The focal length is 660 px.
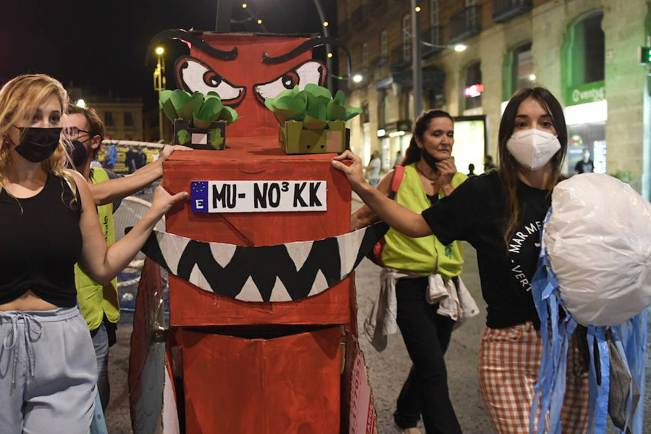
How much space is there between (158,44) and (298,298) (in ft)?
6.36

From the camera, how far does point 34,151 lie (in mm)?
2251

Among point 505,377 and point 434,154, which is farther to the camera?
point 434,154

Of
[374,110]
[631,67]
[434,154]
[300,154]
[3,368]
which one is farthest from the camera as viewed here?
[374,110]

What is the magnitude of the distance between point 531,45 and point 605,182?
21.5 metres

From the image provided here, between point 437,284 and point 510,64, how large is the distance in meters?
21.4

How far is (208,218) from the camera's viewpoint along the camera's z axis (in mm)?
2498

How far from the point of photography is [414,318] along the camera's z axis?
12.2ft

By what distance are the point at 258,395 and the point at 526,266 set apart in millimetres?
1100

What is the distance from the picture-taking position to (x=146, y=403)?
125 inches

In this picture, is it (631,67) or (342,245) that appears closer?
(342,245)

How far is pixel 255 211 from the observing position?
8.23ft

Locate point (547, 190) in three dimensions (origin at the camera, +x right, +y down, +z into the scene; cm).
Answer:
(87, -10, 265)

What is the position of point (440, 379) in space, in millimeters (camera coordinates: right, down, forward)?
(618, 873, 3646)

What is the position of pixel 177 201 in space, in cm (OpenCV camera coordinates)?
(-55, -6, 245)

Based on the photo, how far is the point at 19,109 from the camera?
88.2 inches

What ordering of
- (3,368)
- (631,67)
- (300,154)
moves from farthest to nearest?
(631,67) → (300,154) → (3,368)

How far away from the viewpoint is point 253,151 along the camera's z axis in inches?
111

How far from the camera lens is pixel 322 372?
2632mm

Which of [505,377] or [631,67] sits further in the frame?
[631,67]

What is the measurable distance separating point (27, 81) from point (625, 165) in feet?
58.7

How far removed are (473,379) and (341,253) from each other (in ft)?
10.1

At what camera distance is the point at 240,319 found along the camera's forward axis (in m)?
2.56
